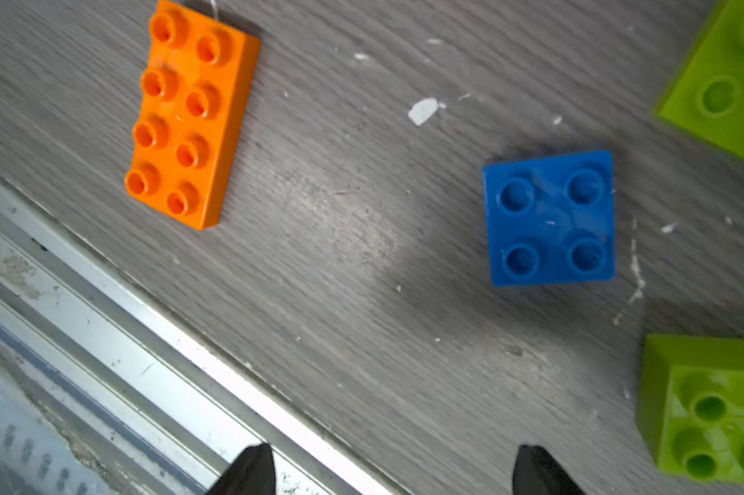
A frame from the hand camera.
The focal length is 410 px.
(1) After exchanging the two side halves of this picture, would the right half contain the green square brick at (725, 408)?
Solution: No.
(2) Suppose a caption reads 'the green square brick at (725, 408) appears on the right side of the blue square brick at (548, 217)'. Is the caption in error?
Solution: No.
